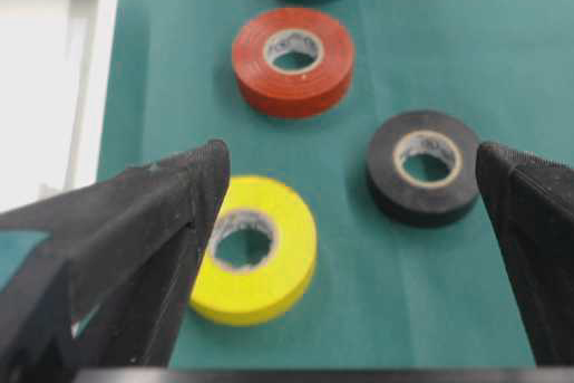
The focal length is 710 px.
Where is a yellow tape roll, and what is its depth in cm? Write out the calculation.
Position in the image: (253, 294)
Endpoints: (238, 325), (284, 185)
Apparent size = √((284 - 238)² + (325 - 185)²) = 147 px
True size ≈ 7.6 cm
Distance = focal length · true size / apparent size = 710 · 7.6 / 147 = 36.7 cm
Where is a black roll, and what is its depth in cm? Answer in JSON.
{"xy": [427, 204], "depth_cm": 38.1}
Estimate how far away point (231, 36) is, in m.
0.47
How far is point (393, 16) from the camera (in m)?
0.49
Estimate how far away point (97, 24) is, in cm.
41.6
